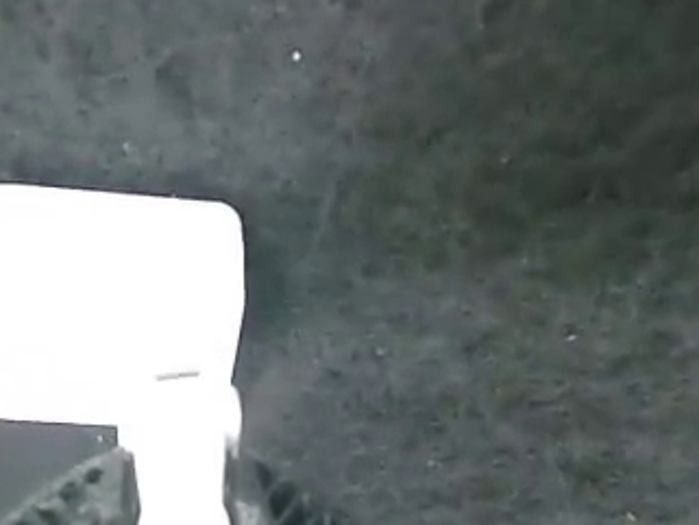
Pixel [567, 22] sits 12.6 cm from the camera.
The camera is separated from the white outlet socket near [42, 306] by 13.0 cm.
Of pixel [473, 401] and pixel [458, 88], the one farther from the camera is pixel [473, 401].
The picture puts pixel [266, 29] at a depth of 12.3 cm.
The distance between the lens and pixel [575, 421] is 16.8 cm.
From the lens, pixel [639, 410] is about 16.7 cm away.
